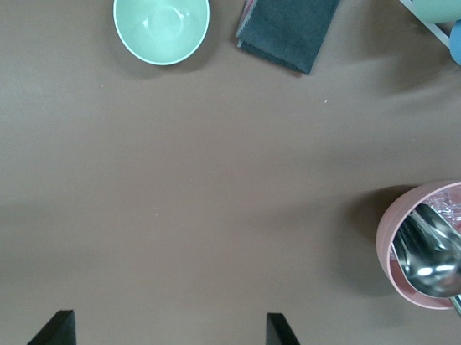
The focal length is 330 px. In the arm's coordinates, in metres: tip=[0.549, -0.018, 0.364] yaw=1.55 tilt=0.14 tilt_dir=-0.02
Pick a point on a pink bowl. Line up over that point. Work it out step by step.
Pink bowl: at (402, 207)
Going straight down, the gripper lands at: (185, 182)
Gap right in the image ≈ 0.314 m
Gap up in the image ≈ -0.026 m
Image right, in the arm's axes = (cos(yaw), sin(yaw)) = (cos(1.55), sin(1.55)) = (0.021, 1.000)
Image up, in the arm's axes = (-sin(yaw), cos(yaw)) = (-1.000, 0.021)
Move = gap right · image right + gap up · image up = 0.314 · (0.021, 1.000) + (-0.026) · (-1.000, 0.021) = (0.033, 0.313) m
Goal = tip + move = (0.549, -0.018) + (0.033, 0.313) = (0.582, 0.295) m
Length of the move = √(0.033² + 0.313²) = 0.315 m
Lined up before the move (within 0.02 m)? 0.315 ≥ 0.02, so no
